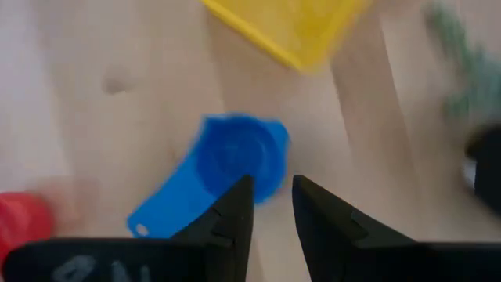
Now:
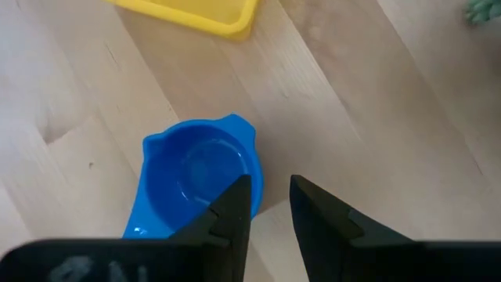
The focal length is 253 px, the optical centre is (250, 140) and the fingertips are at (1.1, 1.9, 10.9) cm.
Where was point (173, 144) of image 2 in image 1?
[226, 127]
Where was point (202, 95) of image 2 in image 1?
[249, 100]
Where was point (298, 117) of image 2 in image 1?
[315, 137]
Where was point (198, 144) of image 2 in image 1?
[242, 133]
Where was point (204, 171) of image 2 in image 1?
[238, 155]
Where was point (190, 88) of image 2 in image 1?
[242, 91]
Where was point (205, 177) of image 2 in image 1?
[237, 159]
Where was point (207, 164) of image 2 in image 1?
[241, 150]
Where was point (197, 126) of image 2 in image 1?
[249, 122]
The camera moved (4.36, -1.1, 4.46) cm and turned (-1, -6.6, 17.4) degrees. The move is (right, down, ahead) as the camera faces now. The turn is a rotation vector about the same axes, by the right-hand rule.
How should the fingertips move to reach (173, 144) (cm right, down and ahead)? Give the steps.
Match in image 1: (226, 127)
Lens distortion: small
Without the rotation = (226, 127) rotated by (1, 6.6, -17.4) degrees = (251, 126)
Disparity in x = 251 − 173 = 78 px
Pixels from centre = 251 − 250 = 1 px
Depth = (focal length × move right − pixels from centre × move ahead) / disparity = (253 × 4.36 − 1 × 4.46) / 78 = (1103.08 − 4.46) / 78 = 1098.62 / 78 = 14.1 cm
Right of the camera = (x − centre x) × depth / focal length = (173 − 250) × 14.1 / 253 = -4.3 cm
Down from the camera = (y − centre y) × depth / focal length = (144 − 140) × 14.1 / 253 = 0.2 cm
Offset = (right, down, depth) − fingertips = (-4.3, 0.2, 14.1) − (1.1, 1.9, 10.9) = (-5.4, -1.7, 3.2) cm
Is that point where the fingertips would close? no
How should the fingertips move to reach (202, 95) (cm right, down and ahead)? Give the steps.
Match in image 1: (249, 100)
Lens distortion: small
Without the rotation = (249, 100) rotated by (1, 6.6, -17.4) degrees = (265, 93)
Disparity in x = 265 − 202 = 63 px
Pixels from centre = 265 − 250 = 15 px
Depth = (focal length × move right − pixels from centre × move ahead) / disparity = (253 × 4.36 − 15 × 4.46) / 63 = (1103.08 − 66.9) / 63 = 1036.18 / 63 = 16.4 cm
Right of the camera = (x − centre x) × depth / focal length = (202 − 250) × 16.4 / 253 = -3.1 cm
Down from the camera = (y − centre y) × depth / focal length = (95 − 140) × 16.4 / 253 = -2.9 cm
Offset = (right, down, depth) − fingertips = (-3.1, -2.9, 16.4) − (1.1, 1.9, 10.9) = (-4.2, -4.8, 5.5) cm
Is that point where the fingertips would close? no
